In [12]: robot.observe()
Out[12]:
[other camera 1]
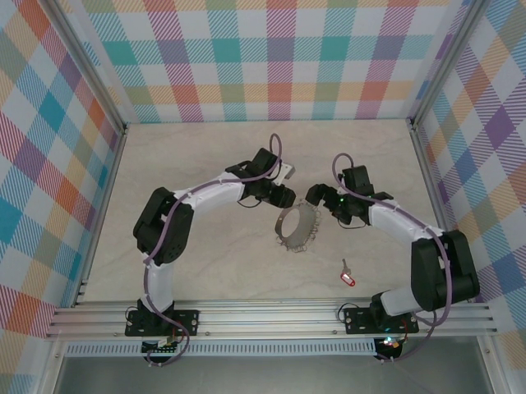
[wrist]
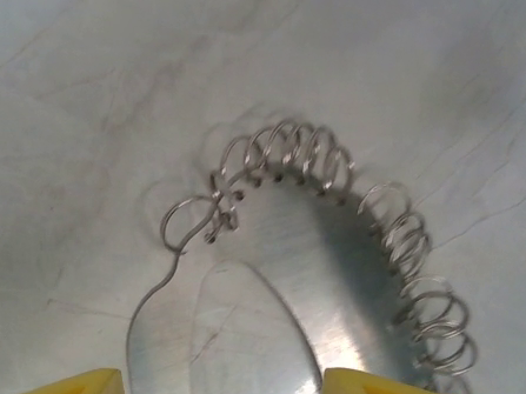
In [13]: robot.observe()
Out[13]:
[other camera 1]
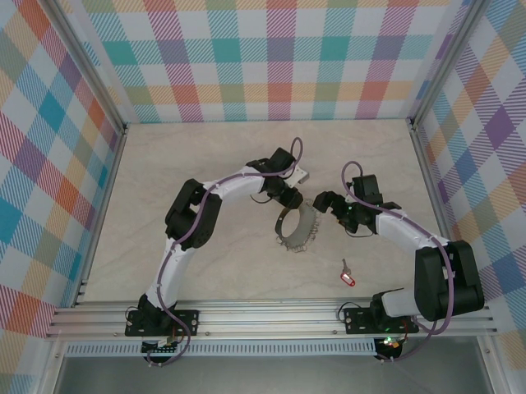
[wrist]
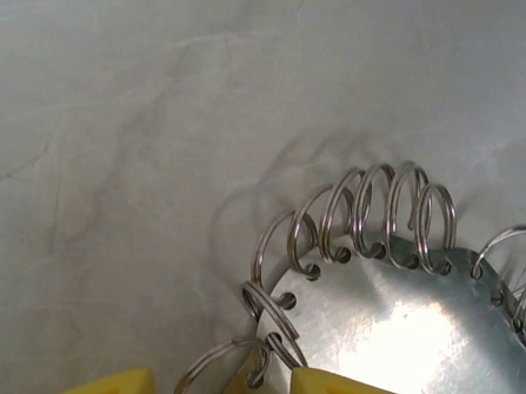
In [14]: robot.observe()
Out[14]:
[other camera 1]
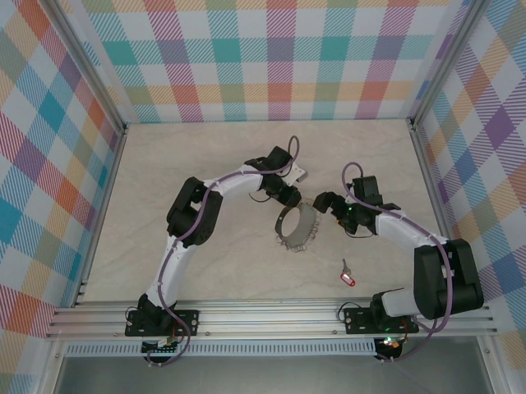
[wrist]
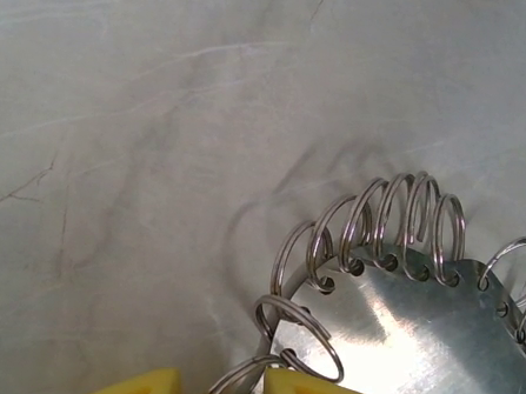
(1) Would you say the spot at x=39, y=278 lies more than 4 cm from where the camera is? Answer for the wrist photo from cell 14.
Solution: yep
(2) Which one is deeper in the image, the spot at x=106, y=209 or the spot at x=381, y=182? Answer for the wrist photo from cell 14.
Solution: spot at x=381, y=182
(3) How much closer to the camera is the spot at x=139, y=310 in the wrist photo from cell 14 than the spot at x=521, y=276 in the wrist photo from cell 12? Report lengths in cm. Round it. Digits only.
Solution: 14
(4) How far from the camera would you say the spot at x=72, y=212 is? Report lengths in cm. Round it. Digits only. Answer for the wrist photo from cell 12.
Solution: 15
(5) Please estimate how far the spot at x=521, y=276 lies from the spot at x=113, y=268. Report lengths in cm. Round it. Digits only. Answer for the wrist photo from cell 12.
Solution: 19
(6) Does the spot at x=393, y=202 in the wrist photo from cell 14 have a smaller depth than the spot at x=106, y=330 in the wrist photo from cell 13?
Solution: nope
